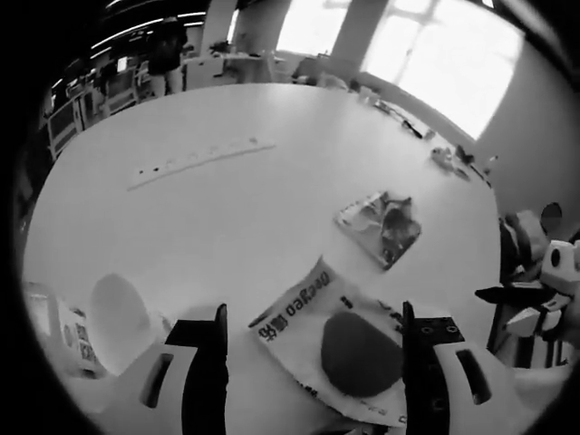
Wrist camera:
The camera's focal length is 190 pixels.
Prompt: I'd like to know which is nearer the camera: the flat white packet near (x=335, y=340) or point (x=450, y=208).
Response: flat white packet near (x=335, y=340)

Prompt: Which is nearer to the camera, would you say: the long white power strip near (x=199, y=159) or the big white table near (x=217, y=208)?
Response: big white table

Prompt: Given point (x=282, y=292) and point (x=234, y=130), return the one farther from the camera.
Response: point (x=234, y=130)

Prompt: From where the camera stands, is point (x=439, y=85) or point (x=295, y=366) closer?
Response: point (x=295, y=366)

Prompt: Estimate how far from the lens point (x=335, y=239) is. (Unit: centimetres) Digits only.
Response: 25

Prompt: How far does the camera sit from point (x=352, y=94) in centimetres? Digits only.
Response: 104

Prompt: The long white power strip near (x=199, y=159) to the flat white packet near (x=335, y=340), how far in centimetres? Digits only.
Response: 34

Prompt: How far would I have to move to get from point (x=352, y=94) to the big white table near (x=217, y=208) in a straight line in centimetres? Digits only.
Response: 123

